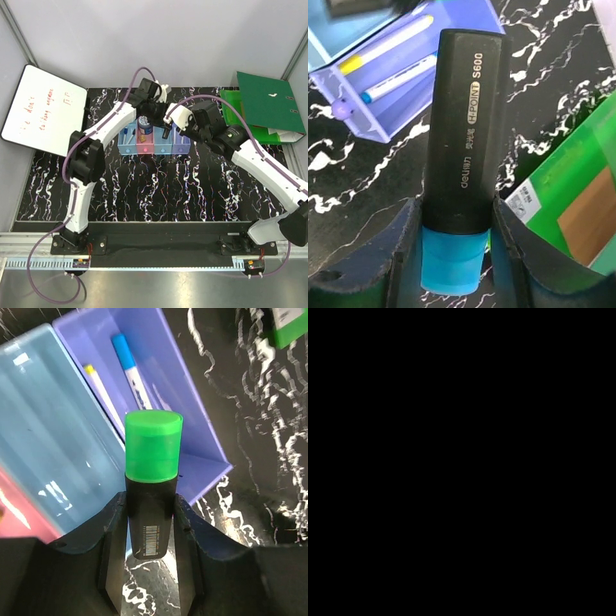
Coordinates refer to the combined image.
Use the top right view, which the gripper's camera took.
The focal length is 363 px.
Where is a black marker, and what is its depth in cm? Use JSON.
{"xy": [463, 118], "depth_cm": 12.4}
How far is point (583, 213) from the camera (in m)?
0.553
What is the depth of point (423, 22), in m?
0.376
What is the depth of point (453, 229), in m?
0.134
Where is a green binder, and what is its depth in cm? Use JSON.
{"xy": [606, 200], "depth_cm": 58.2}
